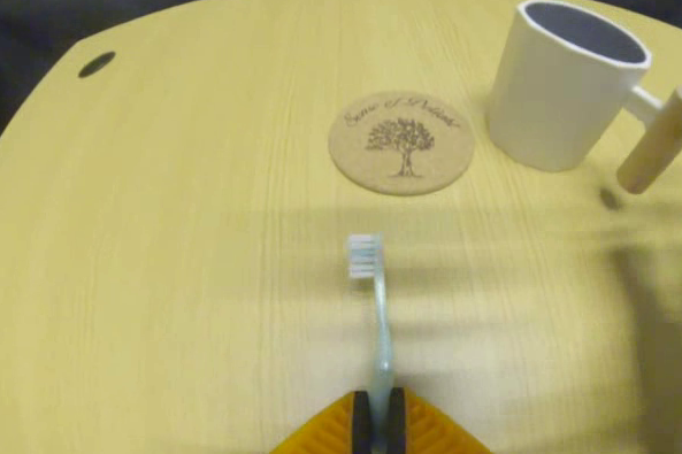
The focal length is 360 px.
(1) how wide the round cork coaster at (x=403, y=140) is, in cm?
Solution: 8.8 cm
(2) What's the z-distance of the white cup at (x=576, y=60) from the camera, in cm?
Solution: 13.2 cm
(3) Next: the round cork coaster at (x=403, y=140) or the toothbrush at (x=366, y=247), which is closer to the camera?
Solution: The toothbrush
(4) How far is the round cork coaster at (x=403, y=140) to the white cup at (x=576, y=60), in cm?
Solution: 11.3 cm
